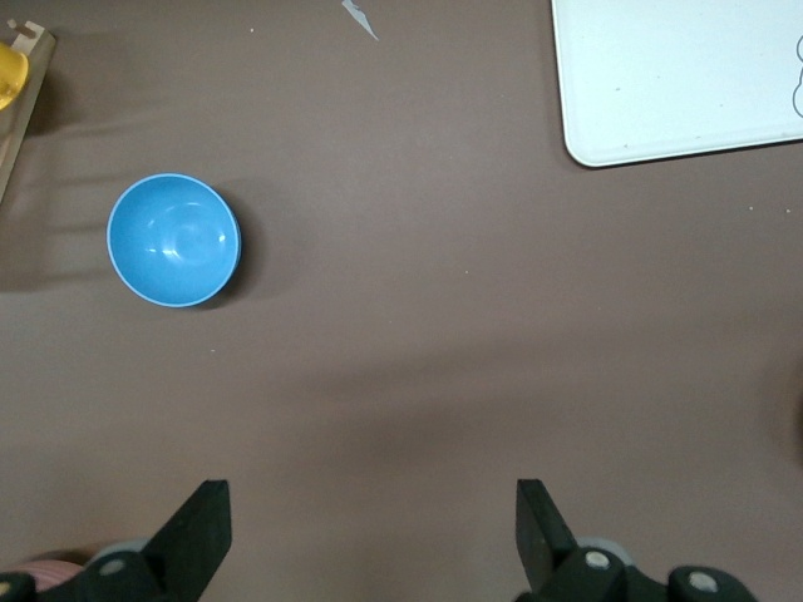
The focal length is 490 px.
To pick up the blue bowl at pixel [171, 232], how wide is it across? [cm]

13.1 cm

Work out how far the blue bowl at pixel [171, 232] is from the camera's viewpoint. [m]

0.524 m

